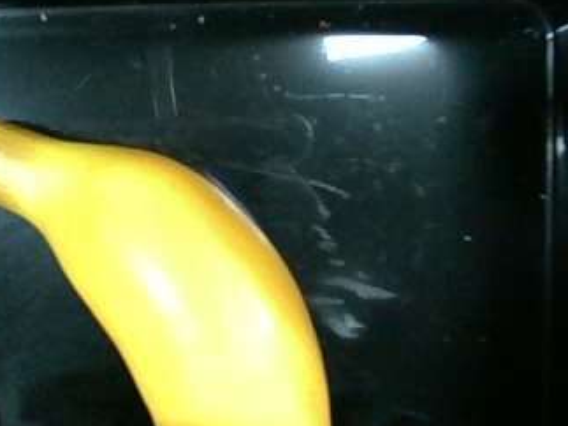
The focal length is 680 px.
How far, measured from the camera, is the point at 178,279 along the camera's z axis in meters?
0.13

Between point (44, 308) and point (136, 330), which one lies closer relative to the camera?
point (136, 330)

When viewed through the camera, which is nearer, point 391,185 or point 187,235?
point 187,235

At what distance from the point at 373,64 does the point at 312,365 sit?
2.84 inches

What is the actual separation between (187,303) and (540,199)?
0.306 ft

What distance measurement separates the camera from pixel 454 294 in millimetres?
170

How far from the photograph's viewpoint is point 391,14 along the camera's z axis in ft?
0.53

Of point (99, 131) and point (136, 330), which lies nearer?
point (136, 330)

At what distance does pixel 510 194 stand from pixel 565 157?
0.050 feet

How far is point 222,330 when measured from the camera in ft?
0.42

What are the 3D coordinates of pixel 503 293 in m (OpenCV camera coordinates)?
(0.053, 0.019, 0.171)

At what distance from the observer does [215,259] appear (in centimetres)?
12.9

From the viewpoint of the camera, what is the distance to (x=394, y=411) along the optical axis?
0.562ft

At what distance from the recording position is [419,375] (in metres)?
0.17

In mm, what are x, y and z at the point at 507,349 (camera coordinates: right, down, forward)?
(55, 34, 173)

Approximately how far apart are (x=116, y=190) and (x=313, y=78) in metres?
0.06

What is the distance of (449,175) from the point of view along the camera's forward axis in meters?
0.17

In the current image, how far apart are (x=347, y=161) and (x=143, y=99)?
50 mm

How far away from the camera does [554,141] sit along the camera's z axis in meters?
0.17

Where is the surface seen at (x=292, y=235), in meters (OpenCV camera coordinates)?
(0.002, 0.005, 0.164)

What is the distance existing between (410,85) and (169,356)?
3.34 inches
